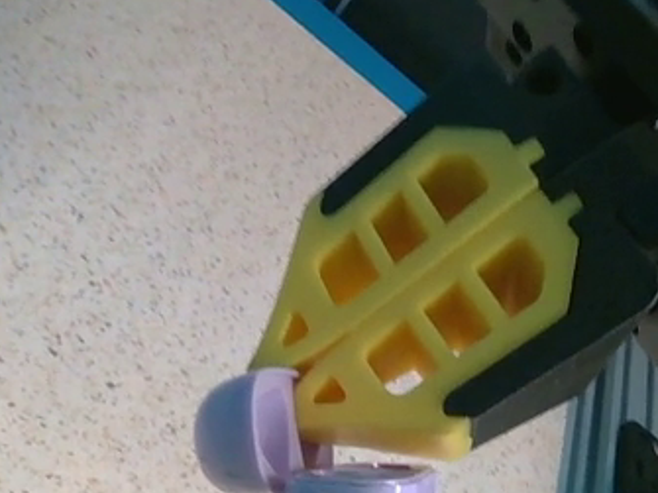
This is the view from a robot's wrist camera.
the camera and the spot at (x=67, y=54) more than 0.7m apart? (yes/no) No.
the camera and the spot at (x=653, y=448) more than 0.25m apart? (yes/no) Yes.
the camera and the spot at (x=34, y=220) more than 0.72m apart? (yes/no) No.
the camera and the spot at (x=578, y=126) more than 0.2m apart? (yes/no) No.
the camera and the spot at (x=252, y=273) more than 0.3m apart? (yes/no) Yes.
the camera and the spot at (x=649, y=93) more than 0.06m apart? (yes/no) Yes.
